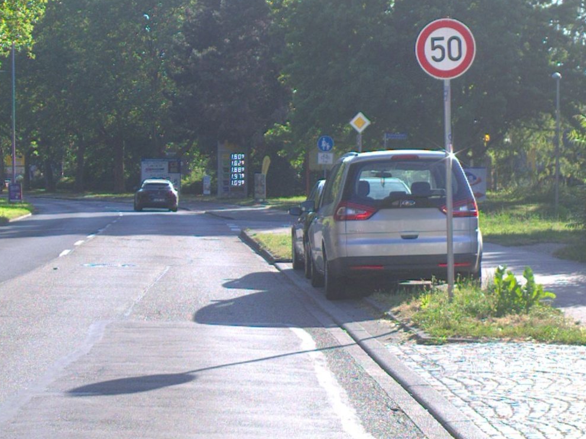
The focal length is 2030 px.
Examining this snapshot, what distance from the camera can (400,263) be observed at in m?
22.7

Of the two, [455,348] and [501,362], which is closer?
[501,362]

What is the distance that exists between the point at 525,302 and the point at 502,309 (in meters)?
0.36

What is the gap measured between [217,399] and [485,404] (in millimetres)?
1695

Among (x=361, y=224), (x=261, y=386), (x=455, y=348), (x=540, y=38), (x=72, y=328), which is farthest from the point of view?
(x=540, y=38)

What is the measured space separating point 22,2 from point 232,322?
61200 millimetres

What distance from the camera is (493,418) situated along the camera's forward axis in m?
12.1

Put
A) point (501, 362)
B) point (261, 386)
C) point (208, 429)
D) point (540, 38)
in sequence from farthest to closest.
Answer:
1. point (540, 38)
2. point (501, 362)
3. point (261, 386)
4. point (208, 429)

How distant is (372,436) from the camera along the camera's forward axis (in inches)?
438

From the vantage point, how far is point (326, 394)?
13325 mm

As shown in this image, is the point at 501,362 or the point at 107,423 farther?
the point at 501,362

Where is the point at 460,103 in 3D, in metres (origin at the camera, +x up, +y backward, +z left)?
(4.37, -76.81, -6.32)

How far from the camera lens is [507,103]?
75.9 meters

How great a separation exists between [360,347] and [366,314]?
137 inches

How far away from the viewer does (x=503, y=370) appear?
14795mm

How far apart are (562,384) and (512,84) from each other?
63120 mm

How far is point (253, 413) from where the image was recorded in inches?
480

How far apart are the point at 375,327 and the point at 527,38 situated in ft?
188

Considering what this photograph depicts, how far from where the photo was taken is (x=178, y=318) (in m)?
20.0

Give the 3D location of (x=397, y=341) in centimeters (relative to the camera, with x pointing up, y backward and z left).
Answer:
(-104, -1748, -89)

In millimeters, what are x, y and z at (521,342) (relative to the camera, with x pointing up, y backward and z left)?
(-1015, -16898, -1893)

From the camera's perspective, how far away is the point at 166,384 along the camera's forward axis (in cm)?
1392

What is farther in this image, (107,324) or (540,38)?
(540,38)
